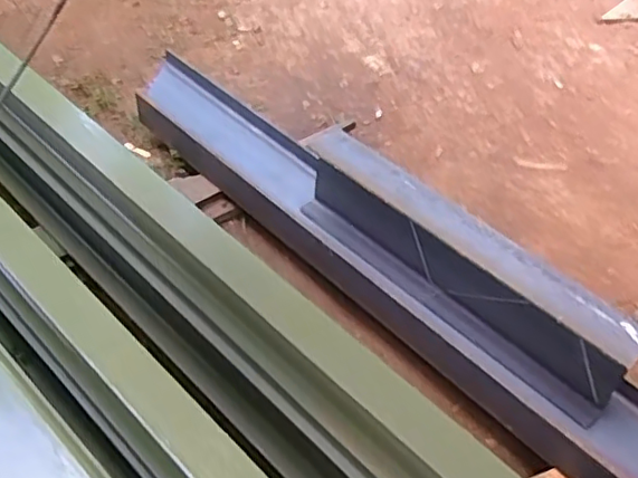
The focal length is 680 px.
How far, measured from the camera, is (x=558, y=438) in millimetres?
946

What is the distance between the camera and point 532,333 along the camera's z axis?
103.3cm

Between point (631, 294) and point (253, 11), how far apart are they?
4.045 ft

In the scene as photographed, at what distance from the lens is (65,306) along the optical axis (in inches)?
28.86

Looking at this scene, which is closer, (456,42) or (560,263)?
(560,263)

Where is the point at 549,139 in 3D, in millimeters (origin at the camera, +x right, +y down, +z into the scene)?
(538, -234, 1594)

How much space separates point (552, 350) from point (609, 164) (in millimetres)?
704

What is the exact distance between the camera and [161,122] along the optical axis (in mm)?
1325

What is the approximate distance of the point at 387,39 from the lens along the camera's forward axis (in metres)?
1.864

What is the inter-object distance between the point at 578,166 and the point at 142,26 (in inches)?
44.44

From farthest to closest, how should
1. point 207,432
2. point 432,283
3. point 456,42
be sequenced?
point 456,42 > point 432,283 > point 207,432

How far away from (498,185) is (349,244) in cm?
47.0

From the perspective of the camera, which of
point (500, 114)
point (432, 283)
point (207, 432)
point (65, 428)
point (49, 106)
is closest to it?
point (207, 432)

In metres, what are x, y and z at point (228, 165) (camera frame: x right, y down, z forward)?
(-0.174, -0.140, 1.301)

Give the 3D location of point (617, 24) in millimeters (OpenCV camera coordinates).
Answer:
(886, -639, 2029)

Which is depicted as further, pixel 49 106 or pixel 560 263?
pixel 560 263

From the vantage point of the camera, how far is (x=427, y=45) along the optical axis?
1872mm

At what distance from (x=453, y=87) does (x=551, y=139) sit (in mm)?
280

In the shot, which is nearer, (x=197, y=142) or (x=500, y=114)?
(x=197, y=142)

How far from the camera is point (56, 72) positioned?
158.8 centimetres

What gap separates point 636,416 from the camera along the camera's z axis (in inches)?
37.37

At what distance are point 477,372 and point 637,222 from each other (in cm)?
61.4

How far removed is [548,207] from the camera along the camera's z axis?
143.7 centimetres
